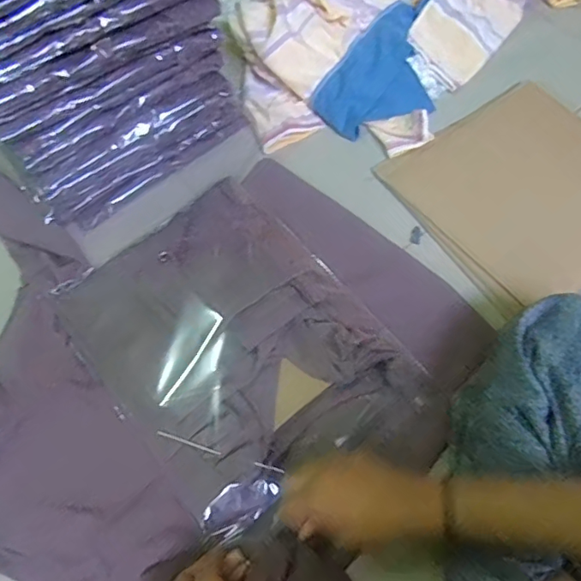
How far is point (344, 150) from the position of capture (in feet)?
2.227

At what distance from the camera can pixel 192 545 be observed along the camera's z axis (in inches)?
18.23

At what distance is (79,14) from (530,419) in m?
0.532

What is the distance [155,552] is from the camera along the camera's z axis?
0.469 metres

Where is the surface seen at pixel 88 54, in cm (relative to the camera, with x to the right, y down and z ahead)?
(-19.6, -22.9, 49.7)

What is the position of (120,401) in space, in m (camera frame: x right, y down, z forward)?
(-0.173, 0.113, 0.520)

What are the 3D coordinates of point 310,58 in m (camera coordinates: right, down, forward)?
(0.027, -0.306, 0.676)

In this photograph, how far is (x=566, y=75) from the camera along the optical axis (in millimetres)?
759

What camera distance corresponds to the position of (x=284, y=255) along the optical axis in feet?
1.900

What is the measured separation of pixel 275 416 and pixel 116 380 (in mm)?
170

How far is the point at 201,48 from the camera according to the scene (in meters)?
0.573

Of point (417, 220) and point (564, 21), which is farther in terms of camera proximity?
point (564, 21)

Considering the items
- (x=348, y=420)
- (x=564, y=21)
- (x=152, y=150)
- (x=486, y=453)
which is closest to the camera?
(x=486, y=453)

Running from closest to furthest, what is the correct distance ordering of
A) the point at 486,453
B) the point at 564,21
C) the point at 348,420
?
the point at 486,453, the point at 348,420, the point at 564,21

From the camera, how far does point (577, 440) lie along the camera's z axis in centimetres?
40.8

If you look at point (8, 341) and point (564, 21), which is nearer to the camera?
point (8, 341)

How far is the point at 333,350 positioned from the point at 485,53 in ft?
1.673

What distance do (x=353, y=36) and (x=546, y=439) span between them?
1.849 feet

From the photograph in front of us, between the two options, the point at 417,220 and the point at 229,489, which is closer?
the point at 229,489

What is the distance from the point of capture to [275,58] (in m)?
0.666

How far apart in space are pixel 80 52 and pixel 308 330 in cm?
35.2

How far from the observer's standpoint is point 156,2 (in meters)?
0.502

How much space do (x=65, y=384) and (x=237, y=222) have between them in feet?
0.834
